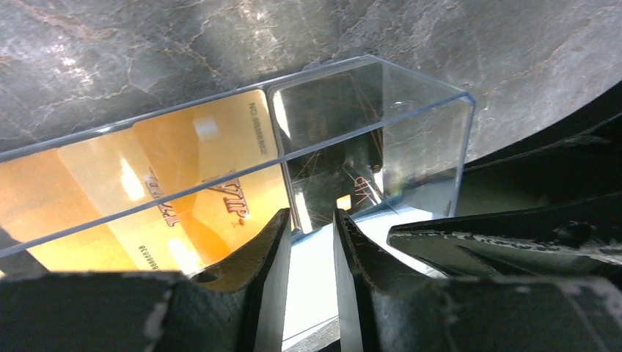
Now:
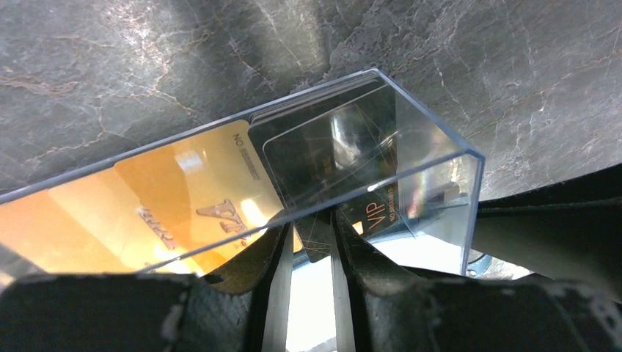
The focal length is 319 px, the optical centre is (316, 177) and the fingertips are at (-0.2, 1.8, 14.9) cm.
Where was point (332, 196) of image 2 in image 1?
[328, 167]
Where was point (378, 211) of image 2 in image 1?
[364, 186]
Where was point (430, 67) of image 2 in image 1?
[411, 60]
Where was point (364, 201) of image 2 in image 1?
[353, 173]
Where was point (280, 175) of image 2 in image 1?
[287, 144]
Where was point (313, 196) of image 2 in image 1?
[313, 166]
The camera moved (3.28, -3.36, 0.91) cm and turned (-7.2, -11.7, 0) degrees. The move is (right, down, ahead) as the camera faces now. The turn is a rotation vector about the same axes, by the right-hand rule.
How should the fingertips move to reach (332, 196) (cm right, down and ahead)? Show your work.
In image 1: (328, 167)
Lens distortion: small
With the camera's turn undone = (328, 167) rotated by (7.2, 11.7, 0) degrees = (395, 125)
Shift in y = 125 - 196 = -71 px
Pixels from centre = 125 - 177 = -52 px
Depth = (focal length · move down - pixels from centre · move ahead) / shift = (319 · (-3.36) - (-52) · 0.91) / (-71) = (-1071.84 - (-47.32)) / (-71) = -1024.52 / (-71) = 14.4 cm
Right of the camera = (x - centre x) · depth / focal length = (332 - 316) · 14.4 / 319 = 0.7 cm
Down from the camera = (y - centre y) · depth / focal length = (196 - 177) · 14.4 / 319 = 0.9 cm
From the fingertips = (right, down, depth) - fingertips = (0.7, 0.9, 14.4) - (-0.2, 1.8, 14.9) = (0.9, -0.9, -0.5) cm
Between the fingers? maybe
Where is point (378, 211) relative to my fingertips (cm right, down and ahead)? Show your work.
In image 1: (364, 186)
Lens distortion: small
With the camera's turn undone = (364, 186) rotated by (7.2, 11.7, 0) degrees = (434, 145)
Shift in y = 145 - 211 = -66 px
Pixels from centre = 145 - 177 = -32 px
Depth = (focal length · move down - pixels from centre · move ahead) / shift = (319 · (-3.36) - (-32) · 0.91) / (-66) = (-1071.84 - (-29.12)) / (-66) = -1042.72 / (-66) = 15.8 cm
Right of the camera = (x - centre x) · depth / focal length = (378 - 316) · 15.8 / 319 = 3.1 cm
Down from the camera = (y - centre y) · depth / focal length = (211 - 177) · 15.8 / 319 = 1.7 cm
From the fingertips = (right, down, depth) - fingertips = (3.1, 1.7, 15.8) - (-0.2, 1.8, 14.9) = (3.3, -0.1, 0.9) cm
Between the fingers? maybe
